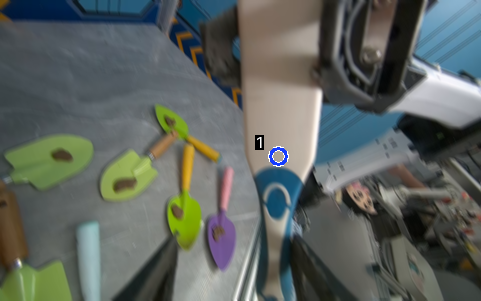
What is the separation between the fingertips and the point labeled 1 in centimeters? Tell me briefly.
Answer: approx 5.5cm
